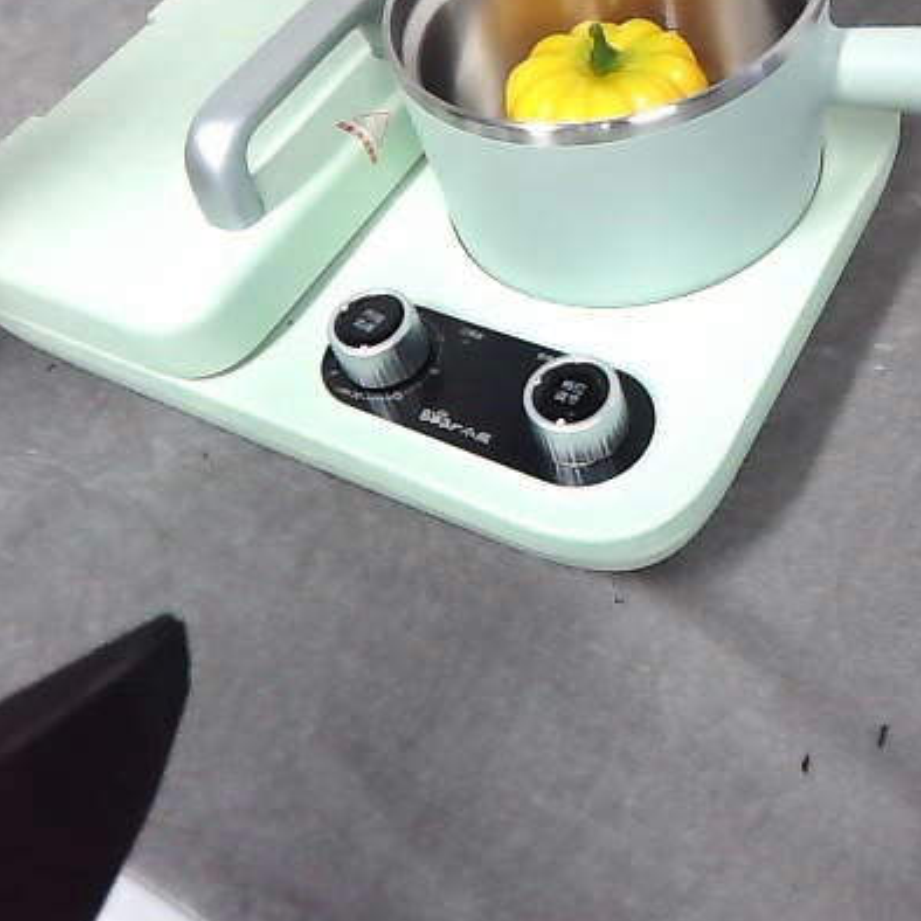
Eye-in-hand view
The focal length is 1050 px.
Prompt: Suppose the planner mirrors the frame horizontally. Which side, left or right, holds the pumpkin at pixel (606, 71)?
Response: left

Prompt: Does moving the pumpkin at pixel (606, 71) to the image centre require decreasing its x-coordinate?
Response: yes

